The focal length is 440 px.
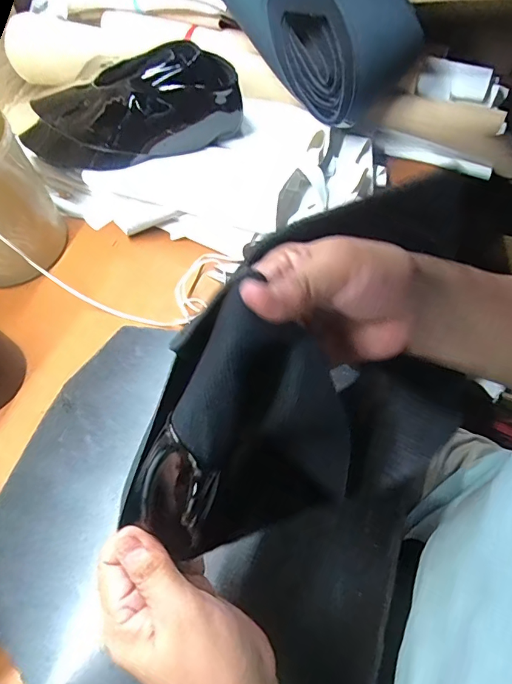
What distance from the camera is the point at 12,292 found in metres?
0.506

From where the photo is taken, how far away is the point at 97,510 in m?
0.366

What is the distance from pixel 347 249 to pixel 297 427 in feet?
0.304

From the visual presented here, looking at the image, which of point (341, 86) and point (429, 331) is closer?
point (429, 331)

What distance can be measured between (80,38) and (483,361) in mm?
630

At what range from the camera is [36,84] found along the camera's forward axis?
0.640 meters

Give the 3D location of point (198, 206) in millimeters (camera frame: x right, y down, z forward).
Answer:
(-68, -160, 516)

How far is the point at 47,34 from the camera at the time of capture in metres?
0.595

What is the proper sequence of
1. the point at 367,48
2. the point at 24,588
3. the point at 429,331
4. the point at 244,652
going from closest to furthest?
the point at 244,652, the point at 429,331, the point at 24,588, the point at 367,48

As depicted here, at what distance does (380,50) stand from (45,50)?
448mm

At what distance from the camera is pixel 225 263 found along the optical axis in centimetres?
49.4

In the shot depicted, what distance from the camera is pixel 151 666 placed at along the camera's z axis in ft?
0.714

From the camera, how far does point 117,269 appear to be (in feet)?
1.669

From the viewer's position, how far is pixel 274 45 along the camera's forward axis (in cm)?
46.5

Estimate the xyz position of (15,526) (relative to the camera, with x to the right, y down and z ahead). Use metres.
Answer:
(-0.201, 0.154, 0.365)

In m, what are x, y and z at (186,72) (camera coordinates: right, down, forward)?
(-0.074, -0.285, 0.462)

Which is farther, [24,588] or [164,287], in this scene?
[164,287]

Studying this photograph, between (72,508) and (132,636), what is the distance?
0.566 ft

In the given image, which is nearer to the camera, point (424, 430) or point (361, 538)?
point (424, 430)

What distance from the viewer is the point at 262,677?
0.228 meters

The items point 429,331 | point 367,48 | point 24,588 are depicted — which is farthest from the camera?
point 367,48

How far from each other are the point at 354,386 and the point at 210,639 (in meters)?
0.151

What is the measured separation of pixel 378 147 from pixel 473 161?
0.115 meters
